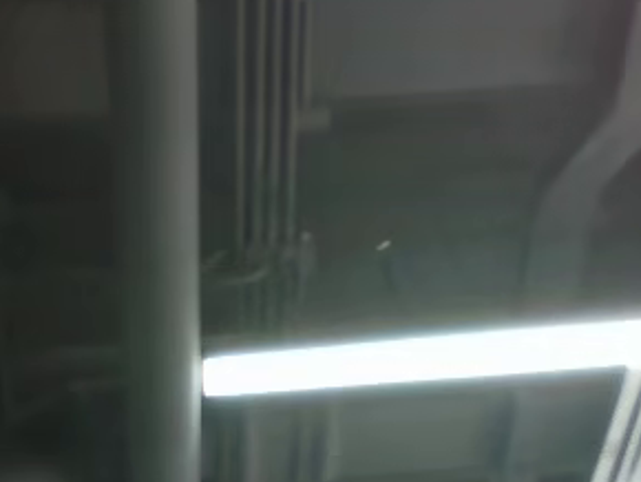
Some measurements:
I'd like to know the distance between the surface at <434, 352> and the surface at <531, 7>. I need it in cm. 73.9 cm
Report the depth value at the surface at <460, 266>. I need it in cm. 293.6 cm
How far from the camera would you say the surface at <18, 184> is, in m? 2.675 m
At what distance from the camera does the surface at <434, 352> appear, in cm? 288.7 cm
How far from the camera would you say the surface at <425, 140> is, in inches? 107.8 in
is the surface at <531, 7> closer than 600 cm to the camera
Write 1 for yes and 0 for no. 1
